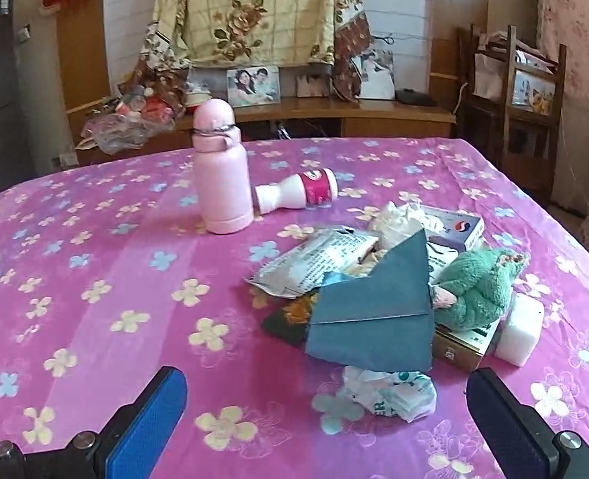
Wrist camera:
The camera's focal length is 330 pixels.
When you look at this picture and think about how far things are from the camera, which would you say is nearer, the surface at (x=108, y=358) or the surface at (x=513, y=434)? surface at (x=513, y=434)
At what distance from the camera does the surface at (x=276, y=277) appear in inches? Roughly is fine. 12
So is the surface at (x=425, y=21) further from the camera than 100 inches, would you say? No
Which is nearer in depth, the surface at (x=236, y=267) or the surface at (x=91, y=140)? surface at (x=236, y=267)
In this photo, does the surface at (x=501, y=193) lie less than 30 inches from the point the shot was taken from? Yes
Distance of the surface at (x=276, y=277) relative to the surface at (x=425, y=21) in inches? Roughly is fine. 70
